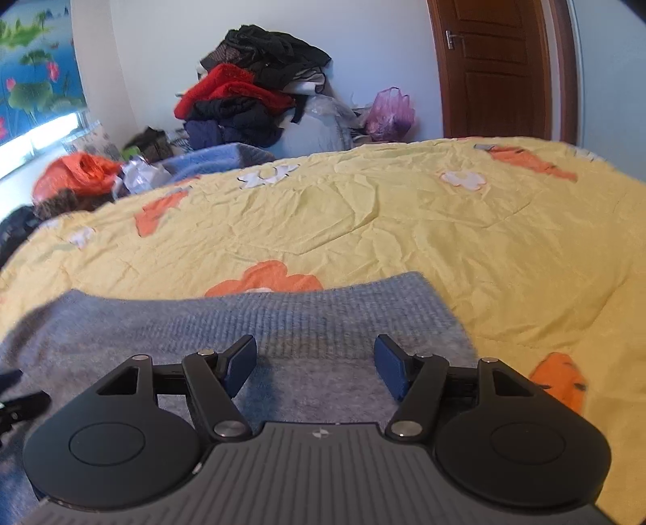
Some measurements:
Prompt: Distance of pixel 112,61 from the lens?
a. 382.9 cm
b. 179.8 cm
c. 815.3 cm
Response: b.

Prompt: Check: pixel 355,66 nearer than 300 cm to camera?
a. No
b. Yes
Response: b.

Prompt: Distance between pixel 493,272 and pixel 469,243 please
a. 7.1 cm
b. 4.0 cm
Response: b.

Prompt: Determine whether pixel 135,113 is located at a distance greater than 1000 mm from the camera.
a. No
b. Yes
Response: b.

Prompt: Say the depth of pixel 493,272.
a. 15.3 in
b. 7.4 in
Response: b.

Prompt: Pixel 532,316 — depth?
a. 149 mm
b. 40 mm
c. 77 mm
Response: a.

